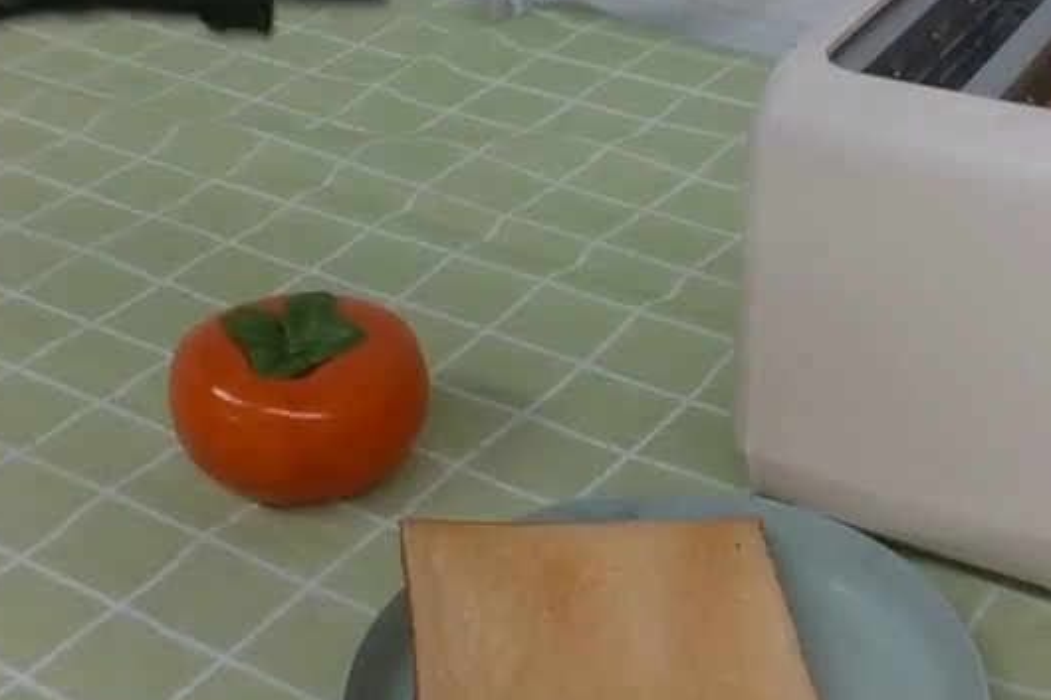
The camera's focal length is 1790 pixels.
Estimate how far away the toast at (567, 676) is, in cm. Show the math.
Real size ≈ 11.3 cm
Endpoints: (414, 688), (804, 660)
Size in pixels = √((804 − 414)² + (688 − 660)²) = 391 px
Distance from the camera = focal length × real size ÷ size in pixels = 1790 × 11.3 ÷ 391 = 51.7 cm
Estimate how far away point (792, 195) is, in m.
0.530
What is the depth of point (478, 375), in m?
0.712
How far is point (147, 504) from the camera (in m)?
0.647
